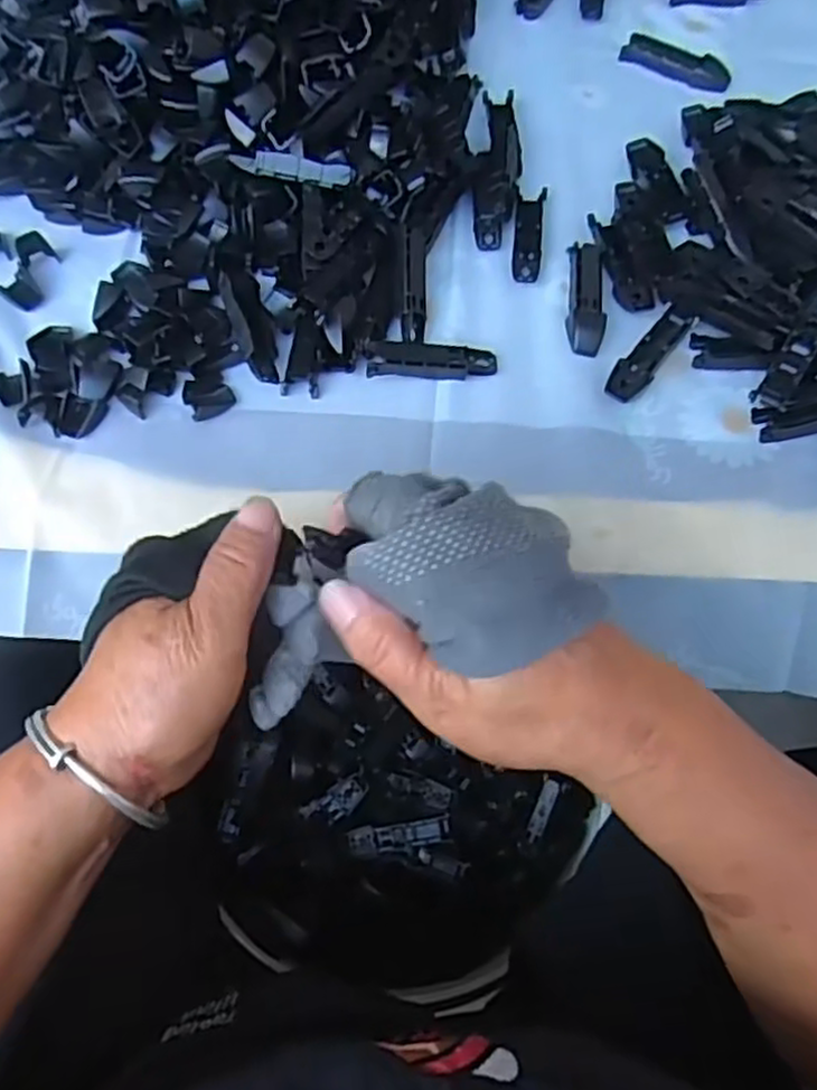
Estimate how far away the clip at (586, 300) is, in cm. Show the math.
Endpoints: (586, 242), (585, 357)
Actual size ≈ 6.0 cm
Size in the image = √((586 − 585)² + (357 − 242)²) = 115 px
Focal length ≈ 790 px
Distance from the camera = focal length × actual size ÷ size in the image = 790 × 6.0 ÷ 115 = 41.2 cm
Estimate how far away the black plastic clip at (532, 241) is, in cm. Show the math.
Endpoints: (543, 188), (534, 283)
Actual size ≈ 5.3 cm
Size in the image = √((543 − 534)² + (283 − 188)²) = 95 px
Distance from the camera = focal length × actual size ÷ size in the image = 790 × 5.3 ÷ 95 = 44.1 cm
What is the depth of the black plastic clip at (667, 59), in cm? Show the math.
Endpoints: (621, 48), (730, 81)
Actual size ≈ 7.2 cm
Size in the image = √((730 − 621)² + (81 − 48)²) = 114 px
Distance from the camera = focal length × actual size ÷ size in the image = 790 × 7.2 ÷ 114 = 49.9 cm
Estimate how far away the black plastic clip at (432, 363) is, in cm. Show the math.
Endpoints: (367, 358), (497, 364)
Actual size ≈ 6.6 cm
Size in the image = √((497 − 367)² + (364 − 358)²) = 130 px
Distance from the camera = focal length × actual size ÷ size in the image = 790 × 6.6 ÷ 130 = 40.1 cm
